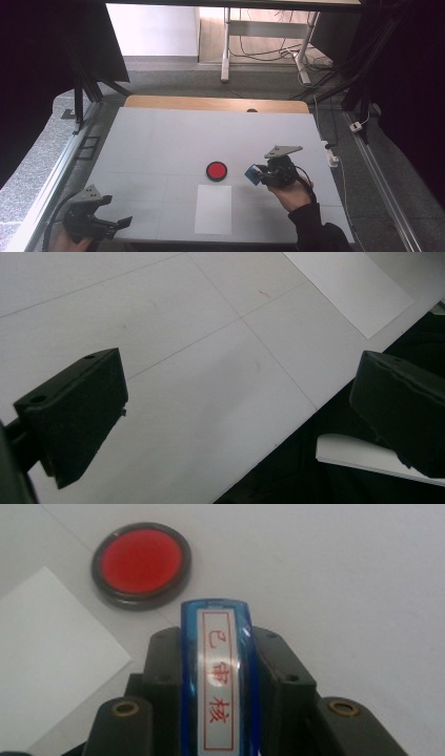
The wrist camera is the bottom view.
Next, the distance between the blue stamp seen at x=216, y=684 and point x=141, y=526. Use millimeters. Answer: 189
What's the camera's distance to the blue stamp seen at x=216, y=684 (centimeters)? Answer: 8.1
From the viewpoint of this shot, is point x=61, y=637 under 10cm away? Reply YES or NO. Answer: NO.
